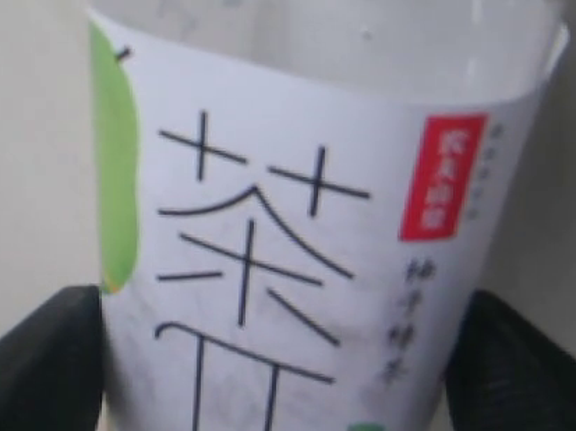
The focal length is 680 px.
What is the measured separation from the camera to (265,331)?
0.281ft

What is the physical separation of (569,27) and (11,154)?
137 millimetres

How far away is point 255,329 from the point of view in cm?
8.6

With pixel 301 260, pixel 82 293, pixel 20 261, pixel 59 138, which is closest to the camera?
pixel 301 260

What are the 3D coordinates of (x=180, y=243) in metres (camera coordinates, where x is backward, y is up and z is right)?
(-0.085, -0.003, -0.013)

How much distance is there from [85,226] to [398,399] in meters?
0.123

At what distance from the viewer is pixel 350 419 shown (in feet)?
0.261

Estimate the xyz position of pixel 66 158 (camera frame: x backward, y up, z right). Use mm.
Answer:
(-175, 15, -57)

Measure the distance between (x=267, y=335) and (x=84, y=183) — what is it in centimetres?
10.7

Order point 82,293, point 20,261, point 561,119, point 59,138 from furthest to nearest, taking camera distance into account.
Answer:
point 20,261
point 59,138
point 561,119
point 82,293

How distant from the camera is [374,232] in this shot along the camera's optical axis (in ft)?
0.258

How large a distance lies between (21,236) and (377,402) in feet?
0.464

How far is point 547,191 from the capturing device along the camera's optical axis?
0.141 meters

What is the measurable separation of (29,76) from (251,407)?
0.110 m

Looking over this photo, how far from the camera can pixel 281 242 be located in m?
0.080

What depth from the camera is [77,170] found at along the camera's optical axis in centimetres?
17.6

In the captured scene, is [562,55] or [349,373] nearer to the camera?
[349,373]

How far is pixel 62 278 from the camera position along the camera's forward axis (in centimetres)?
19.9

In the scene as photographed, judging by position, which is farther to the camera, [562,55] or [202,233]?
[562,55]

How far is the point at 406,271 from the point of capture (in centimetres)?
8.3

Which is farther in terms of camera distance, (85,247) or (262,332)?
(85,247)

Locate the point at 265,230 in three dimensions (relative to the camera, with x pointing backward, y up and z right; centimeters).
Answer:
(-8.0, -0.2, -0.3)

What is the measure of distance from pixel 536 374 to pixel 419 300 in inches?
0.80
